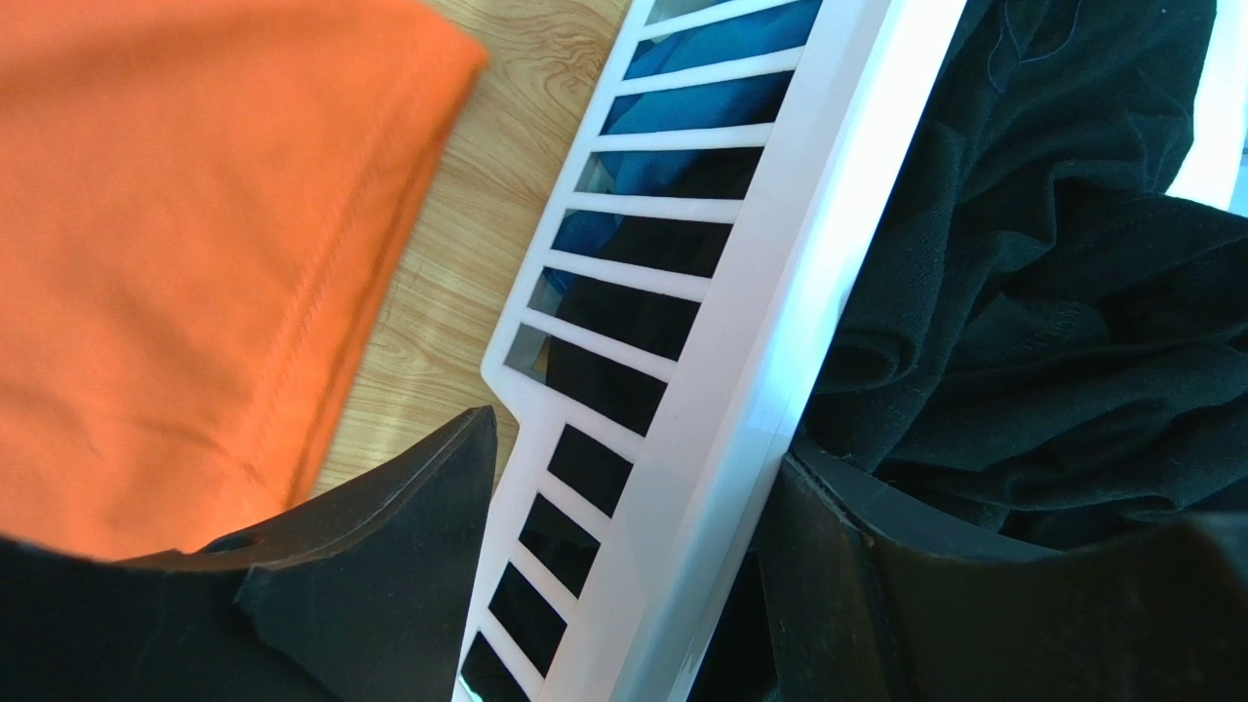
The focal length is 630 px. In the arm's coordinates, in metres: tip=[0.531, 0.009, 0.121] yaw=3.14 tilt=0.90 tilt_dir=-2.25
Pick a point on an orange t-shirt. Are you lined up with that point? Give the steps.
Orange t-shirt: at (227, 125)
Where the gripper would land if it went straight down: (443, 348)
Gap right in the picture: about -0.059 m
Gap up in the picture: about 0.074 m
Picture right, in the arm's axes = (cos(yaw), sin(yaw)) = (cos(3.14), sin(3.14)) = (-1.000, 0.002)
Picture up, in the arm's axes = (-sin(yaw), cos(yaw)) = (-0.002, -1.000)
Move = gap right * picture right + gap up * picture up = -0.059 * (-1.000, 0.002) + 0.074 * (-0.002, -1.000) = (0.059, -0.074) m
Target = tip + move = (0.531, 0.009) + (0.059, -0.074) = (0.590, -0.065) m
Length of the move = sqrt(0.059^2 + (-0.074)^2) = 0.095 m
Lined up (within 0.02 m)? 0.095 >= 0.02, so no
